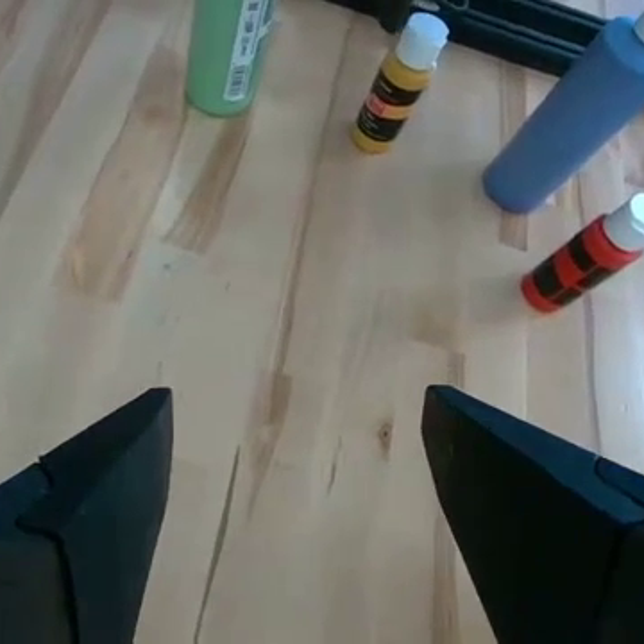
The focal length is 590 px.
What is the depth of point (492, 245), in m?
0.422
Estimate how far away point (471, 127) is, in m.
0.470
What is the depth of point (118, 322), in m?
0.342
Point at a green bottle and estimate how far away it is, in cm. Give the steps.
Location: (220, 33)
Opposite edges: (190, 50), (261, 60)
Size in the image = sqrt((261 - 190)^2 + (60 - 50)^2) = 72 px
Physical size ≈ 4.8 cm
Distance = focal length * physical size / size in the image = 590 * 4.8 / 72 = 39.3 cm
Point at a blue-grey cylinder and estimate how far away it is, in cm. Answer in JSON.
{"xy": [623, 72], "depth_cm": 32.5}
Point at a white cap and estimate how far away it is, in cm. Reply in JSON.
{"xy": [639, 222], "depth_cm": 32.2}
